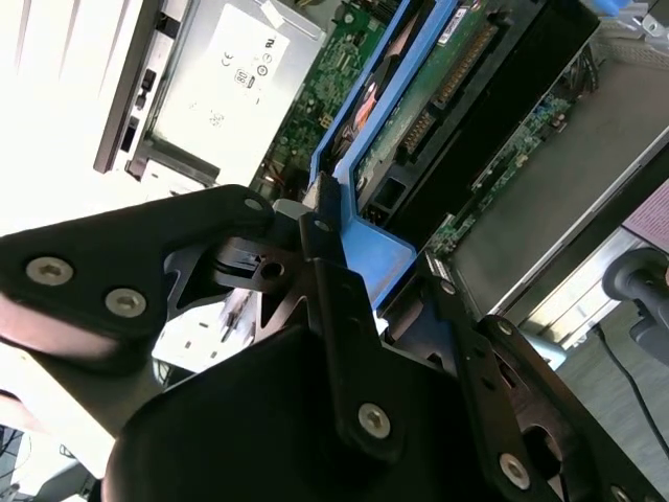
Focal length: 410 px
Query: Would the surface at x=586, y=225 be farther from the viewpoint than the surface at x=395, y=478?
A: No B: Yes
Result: B: Yes
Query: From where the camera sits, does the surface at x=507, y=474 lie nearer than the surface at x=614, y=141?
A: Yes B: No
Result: A: Yes
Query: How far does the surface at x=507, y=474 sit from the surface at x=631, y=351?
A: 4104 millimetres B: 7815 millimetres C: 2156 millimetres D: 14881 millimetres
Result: C: 2156 millimetres
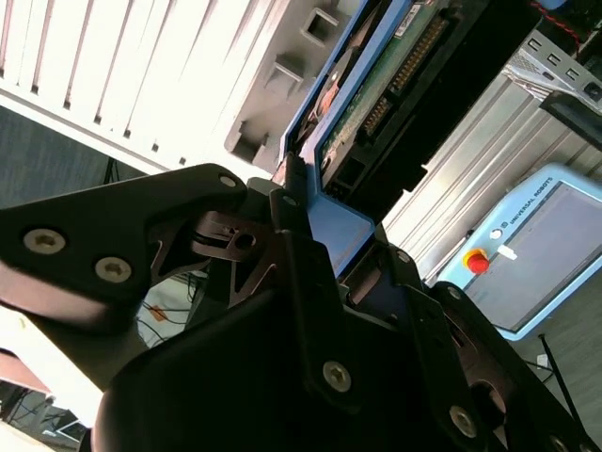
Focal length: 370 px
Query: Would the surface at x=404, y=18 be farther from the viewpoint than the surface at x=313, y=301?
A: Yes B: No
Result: A: Yes
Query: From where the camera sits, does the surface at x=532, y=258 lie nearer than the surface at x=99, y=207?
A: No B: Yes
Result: A: No
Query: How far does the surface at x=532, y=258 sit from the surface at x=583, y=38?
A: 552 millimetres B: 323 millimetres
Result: B: 323 millimetres
